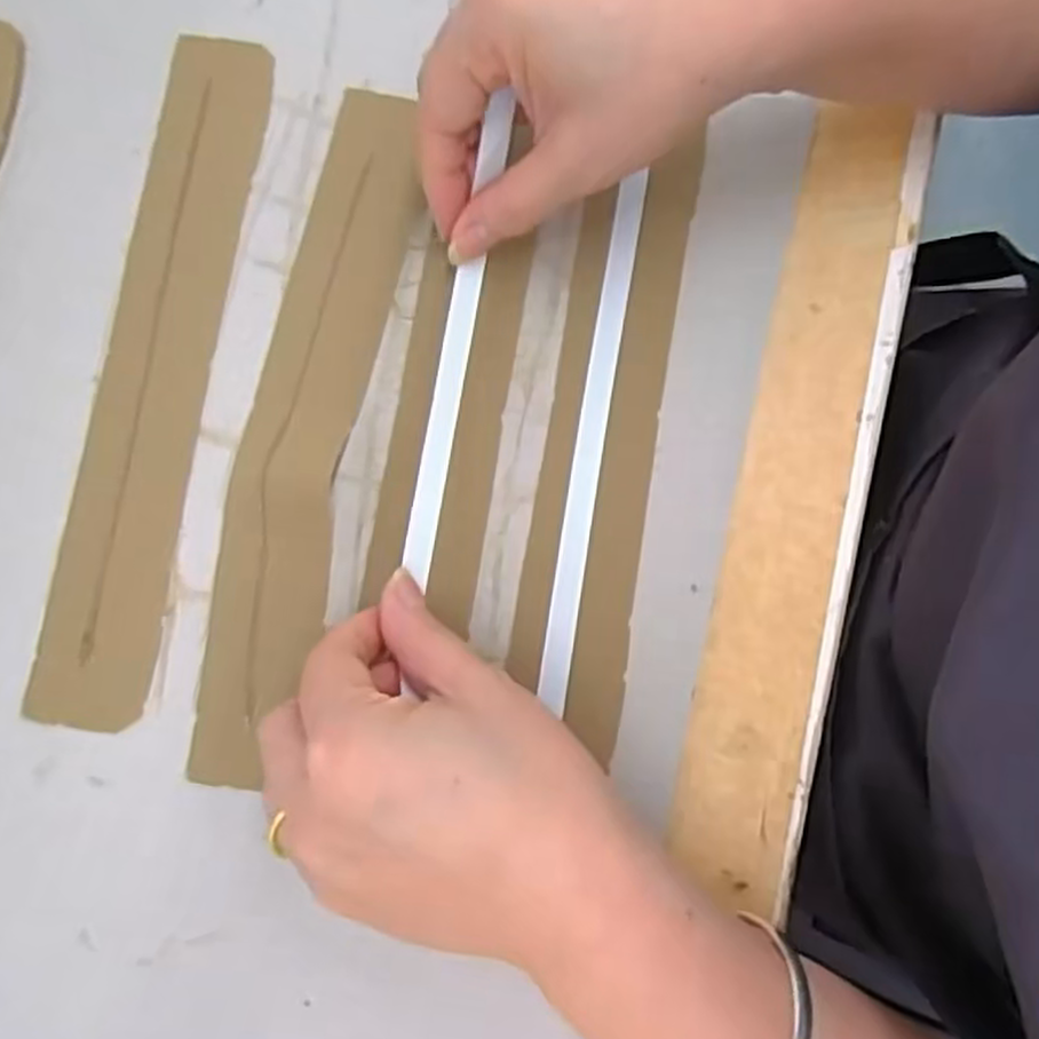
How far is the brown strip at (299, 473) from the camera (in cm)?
30.8
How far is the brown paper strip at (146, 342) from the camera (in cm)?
31.1
